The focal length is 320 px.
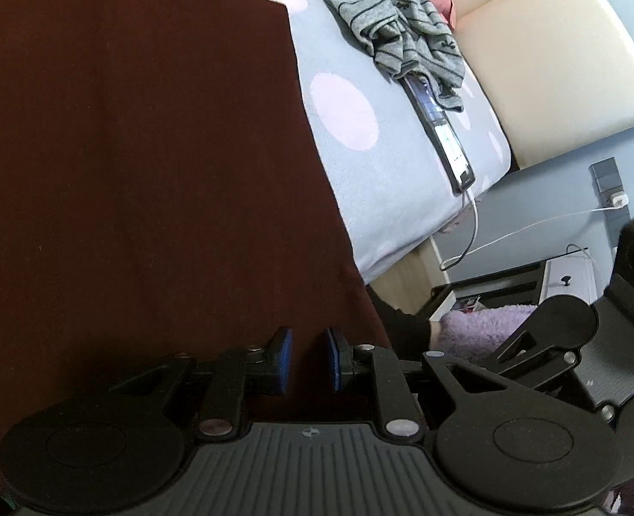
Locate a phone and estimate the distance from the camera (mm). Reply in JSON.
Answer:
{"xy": [441, 134], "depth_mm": 333}

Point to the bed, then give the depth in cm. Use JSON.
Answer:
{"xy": [351, 179], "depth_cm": 21.1}

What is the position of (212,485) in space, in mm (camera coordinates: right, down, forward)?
(-18, 39, 43)

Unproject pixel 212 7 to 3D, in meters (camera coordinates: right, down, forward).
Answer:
(-0.066, -0.161, 0.149)

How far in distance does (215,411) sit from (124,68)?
0.495 feet

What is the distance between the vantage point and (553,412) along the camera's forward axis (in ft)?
0.173

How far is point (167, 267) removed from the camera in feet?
0.383

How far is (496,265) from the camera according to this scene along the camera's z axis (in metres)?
0.924

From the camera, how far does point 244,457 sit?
0.051 metres

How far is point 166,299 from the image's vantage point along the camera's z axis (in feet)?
0.372

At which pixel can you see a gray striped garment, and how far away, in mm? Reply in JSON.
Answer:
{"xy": [398, 29], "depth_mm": 264}

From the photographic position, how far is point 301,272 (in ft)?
0.524

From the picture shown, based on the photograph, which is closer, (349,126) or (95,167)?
(95,167)

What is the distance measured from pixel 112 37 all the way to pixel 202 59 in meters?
0.054

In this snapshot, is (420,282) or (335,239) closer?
(335,239)

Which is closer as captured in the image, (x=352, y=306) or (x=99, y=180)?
(x=99, y=180)

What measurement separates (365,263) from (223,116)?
0.130m

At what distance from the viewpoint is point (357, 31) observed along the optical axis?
250 mm

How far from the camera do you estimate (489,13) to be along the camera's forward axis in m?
0.582

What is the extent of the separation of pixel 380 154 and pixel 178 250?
183 millimetres
